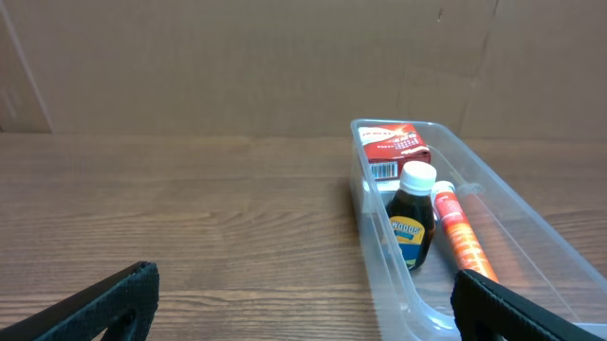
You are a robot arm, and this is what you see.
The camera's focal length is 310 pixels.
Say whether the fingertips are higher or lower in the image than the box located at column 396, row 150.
lower

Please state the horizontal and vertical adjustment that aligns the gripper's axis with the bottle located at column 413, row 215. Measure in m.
right by 0.101 metres, down by 0.090 metres

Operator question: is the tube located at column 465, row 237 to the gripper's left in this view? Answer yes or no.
no

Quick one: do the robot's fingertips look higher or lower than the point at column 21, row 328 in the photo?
higher

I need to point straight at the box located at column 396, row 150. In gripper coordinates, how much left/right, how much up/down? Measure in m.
right by 0.103 metres, down by 0.058 metres

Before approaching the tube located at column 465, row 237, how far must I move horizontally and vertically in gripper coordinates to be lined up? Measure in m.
right by 0.164 metres, down by 0.126 metres

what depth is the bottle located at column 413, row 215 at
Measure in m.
0.286 metres

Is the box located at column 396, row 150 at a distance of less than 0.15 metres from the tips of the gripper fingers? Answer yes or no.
no

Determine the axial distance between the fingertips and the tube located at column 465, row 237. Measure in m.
0.181 metres

